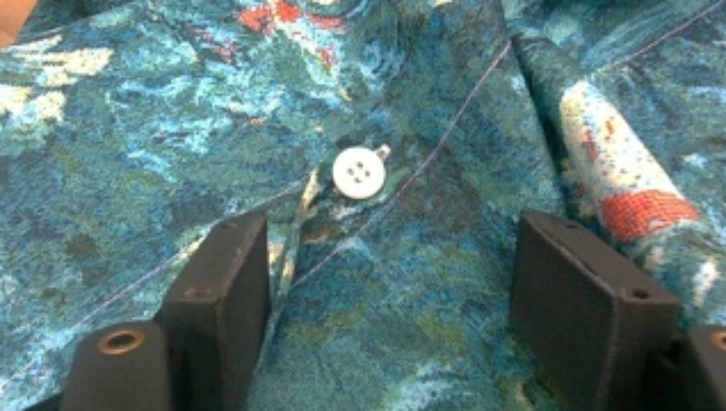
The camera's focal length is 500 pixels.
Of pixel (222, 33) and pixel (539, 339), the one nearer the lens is pixel (539, 339).
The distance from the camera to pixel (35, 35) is 0.15 m.
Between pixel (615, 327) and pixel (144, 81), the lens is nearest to pixel (615, 327).
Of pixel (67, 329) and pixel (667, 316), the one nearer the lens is pixel (667, 316).
